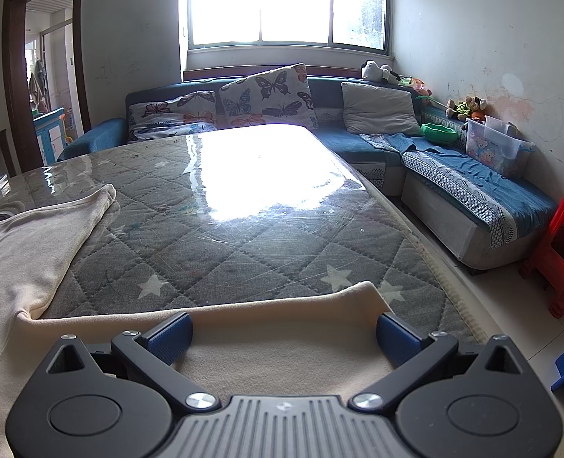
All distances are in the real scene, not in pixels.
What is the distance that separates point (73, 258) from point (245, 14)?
9.342 ft

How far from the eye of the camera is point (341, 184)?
1.017 ft

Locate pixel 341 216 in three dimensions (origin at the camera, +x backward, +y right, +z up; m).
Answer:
(-0.253, 0.053, 0.012)

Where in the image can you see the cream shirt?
(19,252)

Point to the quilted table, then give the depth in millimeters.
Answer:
(215,229), 234 millimeters

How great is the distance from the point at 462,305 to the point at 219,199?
0.767 feet

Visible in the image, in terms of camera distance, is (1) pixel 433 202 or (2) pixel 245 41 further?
(2) pixel 245 41

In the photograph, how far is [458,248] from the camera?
1.15 meters

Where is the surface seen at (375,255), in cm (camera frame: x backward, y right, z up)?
(-20.6, 7.0, -2.0)

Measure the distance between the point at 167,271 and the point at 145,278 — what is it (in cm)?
1.7

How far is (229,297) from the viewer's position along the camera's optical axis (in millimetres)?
170

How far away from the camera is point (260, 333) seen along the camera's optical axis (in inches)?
5.72

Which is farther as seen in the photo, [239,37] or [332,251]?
[239,37]

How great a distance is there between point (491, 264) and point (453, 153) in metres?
0.76

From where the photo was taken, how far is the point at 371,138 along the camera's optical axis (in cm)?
168.0

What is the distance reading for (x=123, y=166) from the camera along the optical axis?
1.274ft

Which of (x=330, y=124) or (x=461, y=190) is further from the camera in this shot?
(x=330, y=124)

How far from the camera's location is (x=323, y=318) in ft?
0.49

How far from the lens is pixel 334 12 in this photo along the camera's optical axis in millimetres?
2228
